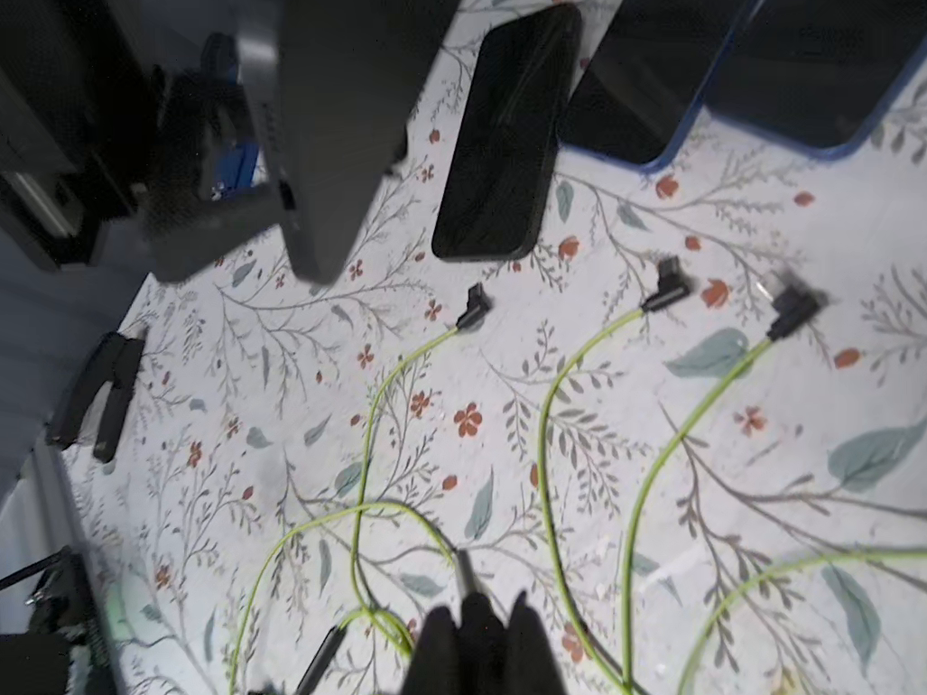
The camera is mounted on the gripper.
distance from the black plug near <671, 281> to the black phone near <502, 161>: 12.4 cm
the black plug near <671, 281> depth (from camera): 25.5 cm
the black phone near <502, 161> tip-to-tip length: 14.4 cm
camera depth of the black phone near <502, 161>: 33.6 cm
